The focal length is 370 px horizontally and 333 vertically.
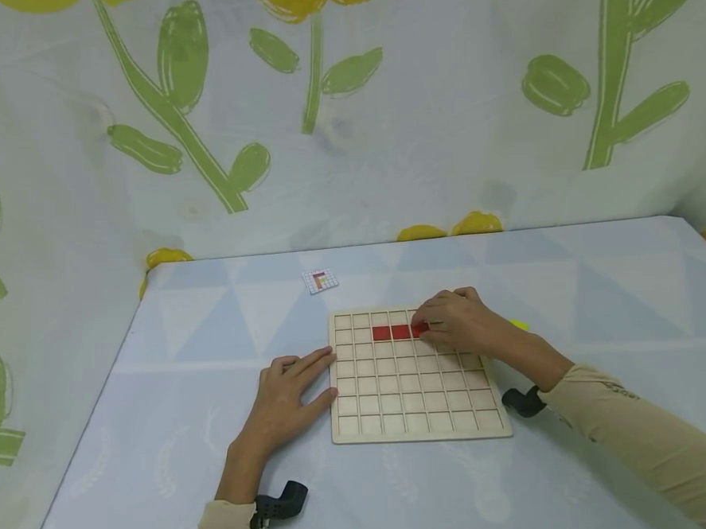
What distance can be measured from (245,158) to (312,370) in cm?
38.4

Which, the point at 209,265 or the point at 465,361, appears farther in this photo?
the point at 209,265

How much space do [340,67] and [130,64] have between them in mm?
278

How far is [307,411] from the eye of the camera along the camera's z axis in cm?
48.0

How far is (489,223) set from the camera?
28.42 inches

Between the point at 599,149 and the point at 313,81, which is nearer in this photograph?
the point at 313,81

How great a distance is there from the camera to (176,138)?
0.556 metres

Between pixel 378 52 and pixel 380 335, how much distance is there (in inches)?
17.07

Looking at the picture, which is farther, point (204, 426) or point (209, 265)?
point (209, 265)

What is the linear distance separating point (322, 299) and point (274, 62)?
1.300 feet

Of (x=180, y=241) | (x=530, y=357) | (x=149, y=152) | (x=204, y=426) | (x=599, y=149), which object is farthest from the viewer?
(x=180, y=241)

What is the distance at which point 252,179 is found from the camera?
0.622 m

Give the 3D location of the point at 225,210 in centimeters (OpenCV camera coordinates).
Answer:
(-23.1, -10.9, 65.8)

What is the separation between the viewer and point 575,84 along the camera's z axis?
1.798ft

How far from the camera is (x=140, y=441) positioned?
0.491 metres

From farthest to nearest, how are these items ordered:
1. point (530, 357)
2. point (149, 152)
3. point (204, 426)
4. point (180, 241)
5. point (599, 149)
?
point (180, 241) → point (599, 149) → point (149, 152) → point (204, 426) → point (530, 357)

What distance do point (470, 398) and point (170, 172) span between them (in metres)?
0.591

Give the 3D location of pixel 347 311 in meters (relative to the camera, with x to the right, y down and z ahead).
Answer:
(-0.011, 0.087, 0.614)

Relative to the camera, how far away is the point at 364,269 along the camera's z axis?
0.684 meters

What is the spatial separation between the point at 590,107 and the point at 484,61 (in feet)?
0.604

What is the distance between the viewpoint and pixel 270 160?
600 millimetres

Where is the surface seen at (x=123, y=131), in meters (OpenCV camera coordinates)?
(-0.348, -0.226, 0.539)

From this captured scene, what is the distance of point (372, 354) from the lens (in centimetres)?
56.2
